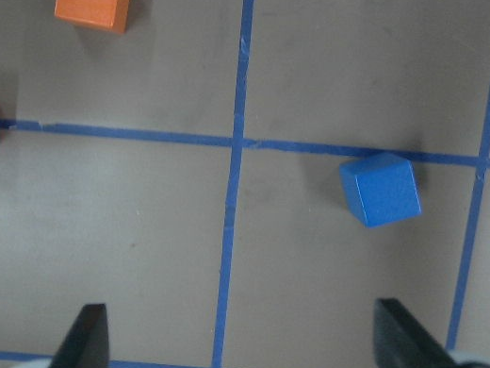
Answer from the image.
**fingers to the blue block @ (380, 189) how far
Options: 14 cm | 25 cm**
25 cm

